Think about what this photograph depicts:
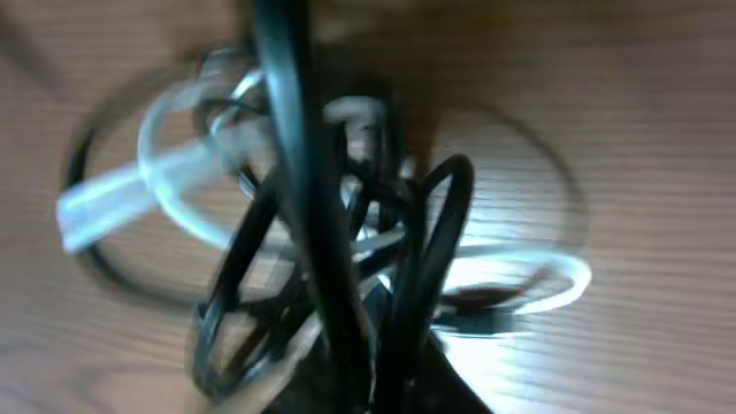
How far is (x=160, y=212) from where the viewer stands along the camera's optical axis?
0.16 m

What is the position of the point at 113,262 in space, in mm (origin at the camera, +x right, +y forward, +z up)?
(-124, 182, -28)

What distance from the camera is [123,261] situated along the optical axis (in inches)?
7.10

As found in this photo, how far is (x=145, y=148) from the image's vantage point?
0.15 meters

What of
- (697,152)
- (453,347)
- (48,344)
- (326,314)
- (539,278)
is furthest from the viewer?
(48,344)

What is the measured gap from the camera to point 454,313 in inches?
5.78

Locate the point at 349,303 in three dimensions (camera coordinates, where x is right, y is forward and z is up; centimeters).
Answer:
(-0.3, 6.6, -1.7)

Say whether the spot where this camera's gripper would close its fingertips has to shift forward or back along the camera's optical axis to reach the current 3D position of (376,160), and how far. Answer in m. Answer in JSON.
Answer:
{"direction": "forward", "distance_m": 0.029}

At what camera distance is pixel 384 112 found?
0.12 meters

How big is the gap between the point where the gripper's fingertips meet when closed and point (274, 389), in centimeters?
12.2

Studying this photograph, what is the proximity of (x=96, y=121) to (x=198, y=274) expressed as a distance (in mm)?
77

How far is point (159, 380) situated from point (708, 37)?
27.8 cm

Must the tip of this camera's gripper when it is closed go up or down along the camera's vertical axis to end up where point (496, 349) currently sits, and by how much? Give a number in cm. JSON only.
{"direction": "down", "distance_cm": 2.3}

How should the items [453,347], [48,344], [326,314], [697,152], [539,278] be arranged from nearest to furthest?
[326,314] < [697,152] < [539,278] < [453,347] < [48,344]

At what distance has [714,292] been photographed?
0.394 ft

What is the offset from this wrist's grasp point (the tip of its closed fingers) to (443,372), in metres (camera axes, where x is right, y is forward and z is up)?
(0.013, -0.034, 0.008)

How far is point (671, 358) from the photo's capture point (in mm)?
133

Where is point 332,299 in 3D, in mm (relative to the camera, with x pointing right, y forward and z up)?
(-5, 64, -16)

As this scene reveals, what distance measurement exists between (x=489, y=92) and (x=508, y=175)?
0.03 m

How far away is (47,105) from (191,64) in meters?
0.07

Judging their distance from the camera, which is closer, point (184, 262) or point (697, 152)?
point (697, 152)

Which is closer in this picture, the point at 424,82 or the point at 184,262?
the point at 424,82

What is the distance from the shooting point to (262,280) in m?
0.16

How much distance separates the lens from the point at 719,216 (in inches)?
4.37

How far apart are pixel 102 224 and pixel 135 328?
62mm

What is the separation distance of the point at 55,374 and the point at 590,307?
1.005 ft
